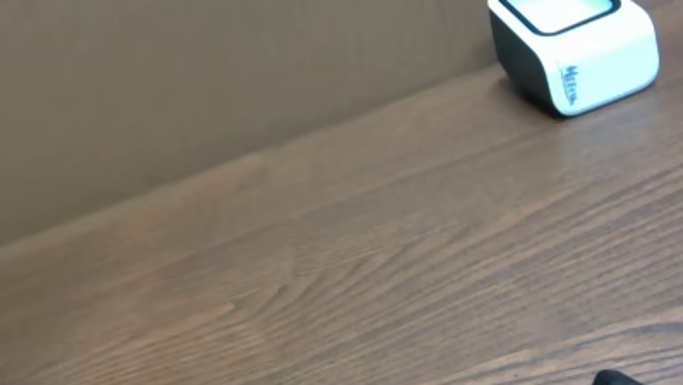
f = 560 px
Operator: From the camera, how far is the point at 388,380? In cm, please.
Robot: 30.4
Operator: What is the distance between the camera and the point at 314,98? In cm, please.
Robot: 62.7
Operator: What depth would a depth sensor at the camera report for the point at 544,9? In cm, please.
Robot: 49.1
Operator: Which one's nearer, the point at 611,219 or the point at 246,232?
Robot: point at 611,219
